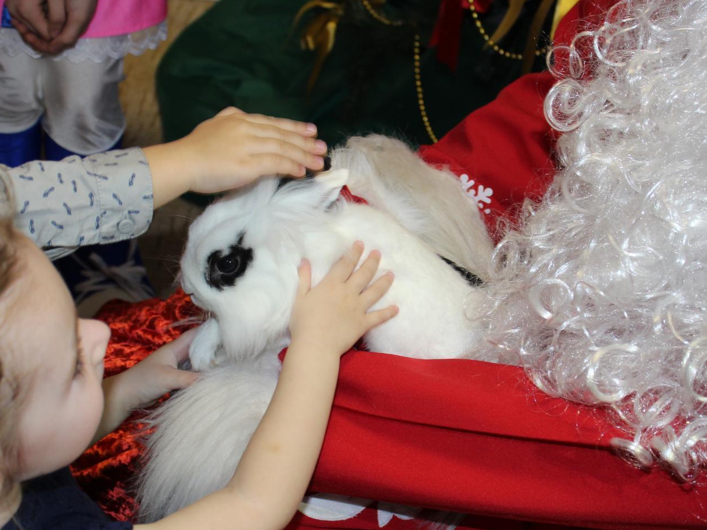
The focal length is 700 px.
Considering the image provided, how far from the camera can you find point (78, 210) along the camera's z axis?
69cm

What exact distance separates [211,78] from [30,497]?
1243mm

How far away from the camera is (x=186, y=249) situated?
0.61 metres

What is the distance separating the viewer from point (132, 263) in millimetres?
1221

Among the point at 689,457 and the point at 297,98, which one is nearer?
the point at 689,457

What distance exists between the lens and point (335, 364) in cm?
56

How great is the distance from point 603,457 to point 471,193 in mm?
365

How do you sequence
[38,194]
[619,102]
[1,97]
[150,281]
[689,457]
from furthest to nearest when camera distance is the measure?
[150,281] → [1,97] → [38,194] → [619,102] → [689,457]

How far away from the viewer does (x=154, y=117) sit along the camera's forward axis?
167cm

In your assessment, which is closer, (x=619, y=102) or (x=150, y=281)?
(x=619, y=102)

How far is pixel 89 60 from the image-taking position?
106cm

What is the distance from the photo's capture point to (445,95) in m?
1.56

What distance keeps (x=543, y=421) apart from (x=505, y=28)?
0.99 m

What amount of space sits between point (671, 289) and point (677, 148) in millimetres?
106

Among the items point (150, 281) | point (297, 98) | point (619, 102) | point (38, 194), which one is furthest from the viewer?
point (297, 98)

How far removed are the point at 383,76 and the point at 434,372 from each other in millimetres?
1189

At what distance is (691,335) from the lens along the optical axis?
0.49 meters

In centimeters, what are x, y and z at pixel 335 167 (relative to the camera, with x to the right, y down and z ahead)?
(-2, -9, 67)

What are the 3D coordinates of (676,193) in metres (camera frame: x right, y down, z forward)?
(0.23, -0.05, 0.50)

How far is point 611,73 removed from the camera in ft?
1.97

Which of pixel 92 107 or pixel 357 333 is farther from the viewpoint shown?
pixel 92 107

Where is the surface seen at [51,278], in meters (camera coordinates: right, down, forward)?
(-0.21, 0.01, 0.50)

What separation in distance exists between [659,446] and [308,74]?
4.50 ft
